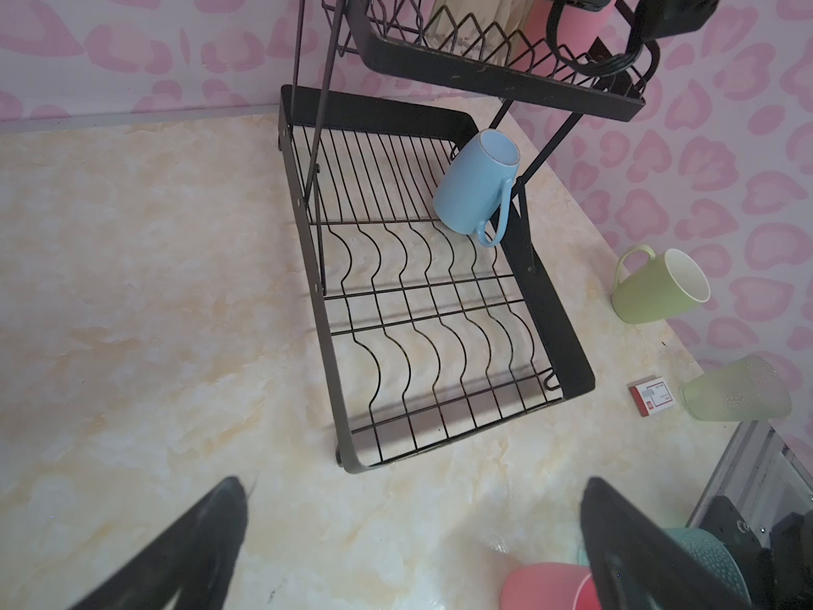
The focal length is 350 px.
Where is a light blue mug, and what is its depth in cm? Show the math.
Location: (475, 184)
Edge pixels: (449, 167), (511, 199)
Apparent span = sqrt((511 - 449)^2 + (199 - 167)^2) = 70 px
Physical span: about 8.4 cm
Distance from the camera = focal length * physical span / apparent span = 350 * 8.4 / 70 = 42.0 cm
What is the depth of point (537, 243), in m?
0.569
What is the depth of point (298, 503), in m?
0.297
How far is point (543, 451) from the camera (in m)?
0.405
